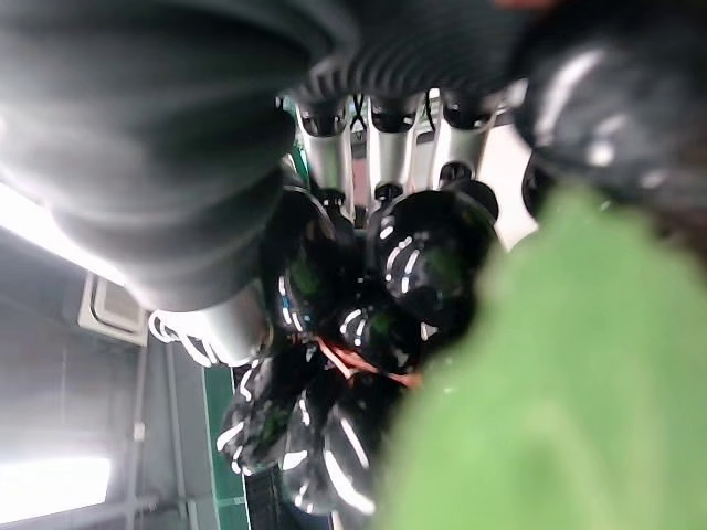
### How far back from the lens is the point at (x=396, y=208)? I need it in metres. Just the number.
0.084

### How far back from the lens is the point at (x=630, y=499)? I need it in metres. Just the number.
0.055

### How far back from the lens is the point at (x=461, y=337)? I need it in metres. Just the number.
0.077

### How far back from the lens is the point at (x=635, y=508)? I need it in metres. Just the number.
0.054

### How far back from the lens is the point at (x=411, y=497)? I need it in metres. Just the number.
0.071

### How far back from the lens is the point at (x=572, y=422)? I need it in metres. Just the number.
0.061

